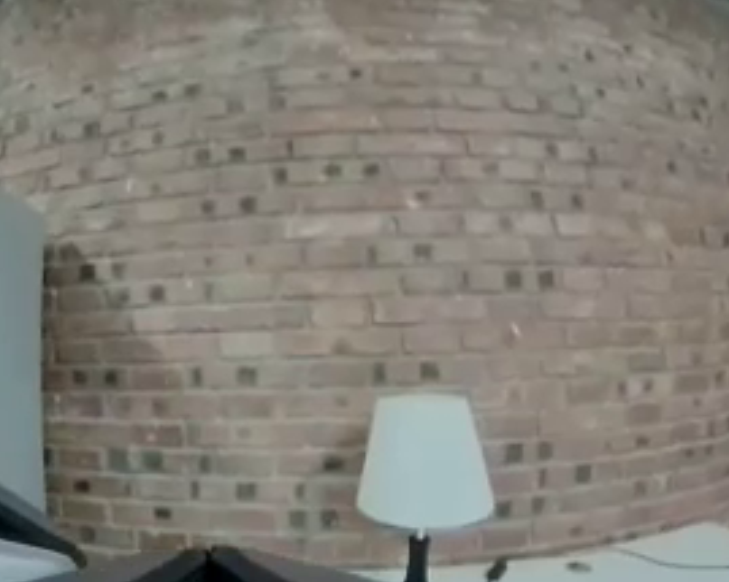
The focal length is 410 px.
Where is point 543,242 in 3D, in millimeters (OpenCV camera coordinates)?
(390, -108, 931)

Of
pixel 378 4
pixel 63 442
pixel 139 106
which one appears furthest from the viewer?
pixel 378 4

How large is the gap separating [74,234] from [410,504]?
851mm

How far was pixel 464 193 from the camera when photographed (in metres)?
0.916

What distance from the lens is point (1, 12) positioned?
82.0cm

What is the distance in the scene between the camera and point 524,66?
1.012 m

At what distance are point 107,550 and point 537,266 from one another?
43.88 inches

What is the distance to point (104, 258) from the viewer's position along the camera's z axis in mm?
752

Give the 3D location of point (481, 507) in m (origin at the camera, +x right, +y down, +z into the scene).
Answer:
(0.186, 0.304, 0.571)

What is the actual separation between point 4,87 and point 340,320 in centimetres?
108.8

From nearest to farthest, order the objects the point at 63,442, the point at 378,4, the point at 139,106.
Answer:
1. the point at 63,442
2. the point at 139,106
3. the point at 378,4

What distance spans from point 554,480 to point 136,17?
1.476m

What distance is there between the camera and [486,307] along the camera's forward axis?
2.888 ft

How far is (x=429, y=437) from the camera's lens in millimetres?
597

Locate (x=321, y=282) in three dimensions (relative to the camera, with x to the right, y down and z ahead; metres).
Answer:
(-0.084, -0.017, 0.825)

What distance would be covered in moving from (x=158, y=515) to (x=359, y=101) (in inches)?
39.26

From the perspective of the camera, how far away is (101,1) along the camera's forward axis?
0.868 meters

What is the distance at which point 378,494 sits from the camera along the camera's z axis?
58.5cm

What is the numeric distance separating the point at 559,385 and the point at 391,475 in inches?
18.96

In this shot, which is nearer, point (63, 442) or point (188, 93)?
point (63, 442)

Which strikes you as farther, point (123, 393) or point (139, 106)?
point (139, 106)

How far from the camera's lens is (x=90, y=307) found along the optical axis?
2.388ft
